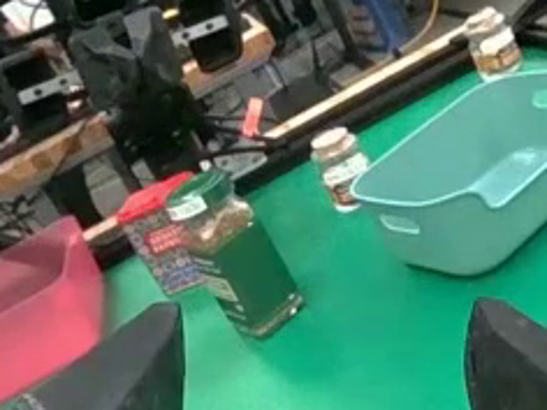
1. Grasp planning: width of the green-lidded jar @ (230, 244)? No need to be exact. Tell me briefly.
I'd estimate 5 centimeters.
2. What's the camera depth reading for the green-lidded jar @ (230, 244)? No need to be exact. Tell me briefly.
I'd say 47 centimeters.
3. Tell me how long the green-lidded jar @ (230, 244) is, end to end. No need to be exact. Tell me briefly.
Roughly 11 centimeters at its longest.
